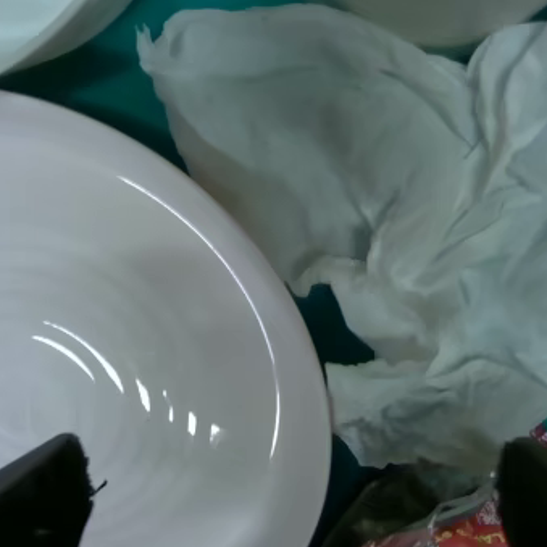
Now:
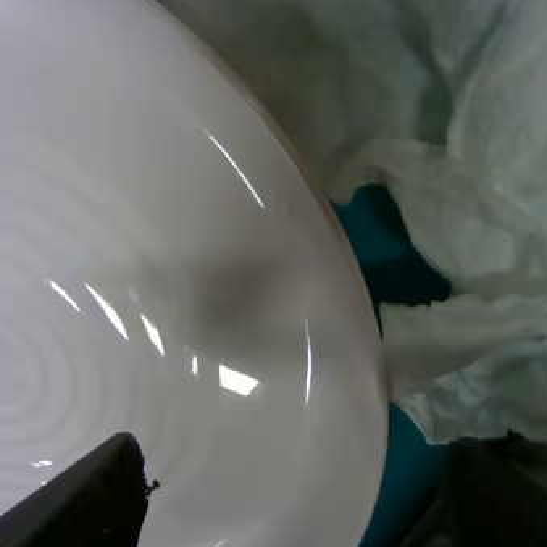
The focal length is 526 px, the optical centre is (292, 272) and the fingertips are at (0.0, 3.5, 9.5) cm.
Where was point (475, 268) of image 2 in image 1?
[386, 342]
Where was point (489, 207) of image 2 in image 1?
[394, 303]
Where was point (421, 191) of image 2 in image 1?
[352, 290]
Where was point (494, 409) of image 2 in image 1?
[409, 441]
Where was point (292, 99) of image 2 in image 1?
[271, 229]
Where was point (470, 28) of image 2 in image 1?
[380, 199]
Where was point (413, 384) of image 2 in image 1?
[349, 421]
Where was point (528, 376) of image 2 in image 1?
[433, 418]
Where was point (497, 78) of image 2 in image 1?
[397, 228]
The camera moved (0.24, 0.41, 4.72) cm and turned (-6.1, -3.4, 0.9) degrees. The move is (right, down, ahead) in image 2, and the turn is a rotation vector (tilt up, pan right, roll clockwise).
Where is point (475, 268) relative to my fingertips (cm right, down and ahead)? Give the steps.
Same point in image 1: (386, 342)
Lens distortion: small
Corrected for the turn = (386, 342) rotated by (6.1, 3.4, -0.9) degrees = (418, 284)
Disparity in x = 418 − 475 = -57 px
Pixels from centre = 418 − 292 = 126 px
Depth = (focal length × move right − pixels from centre × move ahead) ÷ disparity = (526 × 0.24 − 126 × 4.72) ÷ (-57) = (126.24 − 594.72) ÷ (-57) = -468.48 ÷ (-57) = 8.2 cm
Right of the camera = (x − centre x) × depth ÷ focal length = (475 − 292) × 8.2 ÷ 526 = 2.9 cm
Down from the camera = (y − centre y) × depth ÷ focal length = (268 − 272) × 8.2 ÷ 526 = -0.1 cm
Offset = (right, down, depth) − fingertips = (2.9, -0.1, 8.2) − (0.0, 3.5, 9.5) = (2.9, -3.6, -1.3) cm
Would closing now pinch that exact spot? no
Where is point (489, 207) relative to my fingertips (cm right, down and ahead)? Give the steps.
Same point in image 1: (394, 303)
Lens distortion: small
Corrected for the turn = (394, 303) rotated by (6.1, 3.4, -0.9) degrees = (427, 245)
Disparity in x = 427 − 489 = -62 px
Pixels from centre = 427 − 292 = 135 px
Depth = (focal length × move right − pixels from centre × move ahead) ÷ disparity = (526 × 0.24 − 135 × 4.72) ÷ (-62) = (126.24 − 637.2) ÷ (-62) = -510.96 ÷ (-62) = 8.2 cm
Right of the camera = (x − centre x) × depth ÷ focal length = (489 − 292) × 8.2 ÷ 526 = 3.1 cm
Down from the camera = (y − centre y) × depth ÷ focal length = (207 − 272) × 8.2 ÷ 526 = -1.0 cm
Offset = (right, down, depth) − fingertips = (3.1, -1.0, 8.2) − (0.0, 3.5, 9.5) = (3.1, -4.5, -1.3) cm
Would closing now pinch that exact spot? no
